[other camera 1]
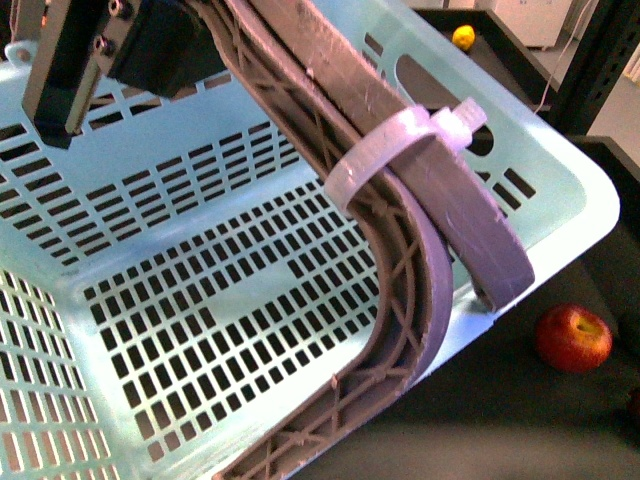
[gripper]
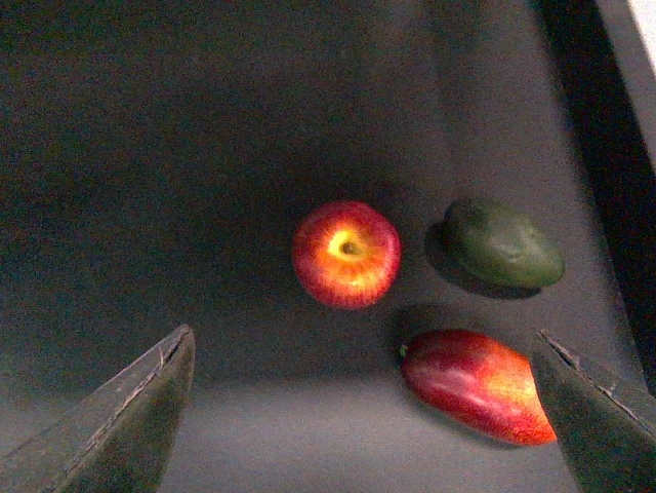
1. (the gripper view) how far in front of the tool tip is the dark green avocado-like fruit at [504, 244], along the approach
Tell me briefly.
18.7 centimetres ahead.
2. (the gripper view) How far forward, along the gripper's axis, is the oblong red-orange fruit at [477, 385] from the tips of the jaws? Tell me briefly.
Something like 10.7 centimetres.
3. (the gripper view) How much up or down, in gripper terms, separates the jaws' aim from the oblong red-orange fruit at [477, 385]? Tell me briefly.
That's 13.5 centimetres down, gripper frame.
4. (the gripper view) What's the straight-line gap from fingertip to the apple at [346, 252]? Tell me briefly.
My estimate: 19.1 centimetres.
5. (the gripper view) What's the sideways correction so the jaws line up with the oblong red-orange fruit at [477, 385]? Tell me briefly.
Maybe 8.7 centimetres to the right.
